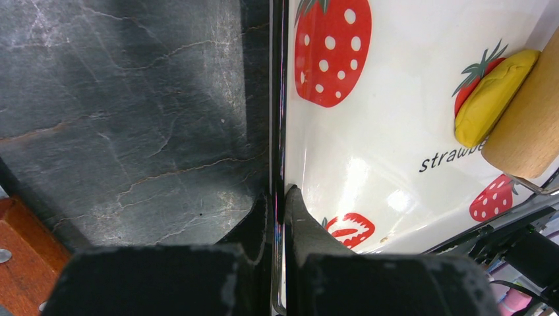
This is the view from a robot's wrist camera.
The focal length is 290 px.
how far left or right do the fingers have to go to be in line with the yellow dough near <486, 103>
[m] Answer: right: 0.131 m
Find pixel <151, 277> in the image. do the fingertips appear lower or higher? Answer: higher
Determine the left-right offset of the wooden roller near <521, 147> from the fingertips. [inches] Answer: right: 6.2 in
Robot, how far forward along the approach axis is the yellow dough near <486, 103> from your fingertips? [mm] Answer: around 61 mm
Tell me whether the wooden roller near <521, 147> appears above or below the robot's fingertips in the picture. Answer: above
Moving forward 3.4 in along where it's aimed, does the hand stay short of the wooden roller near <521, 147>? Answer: nope
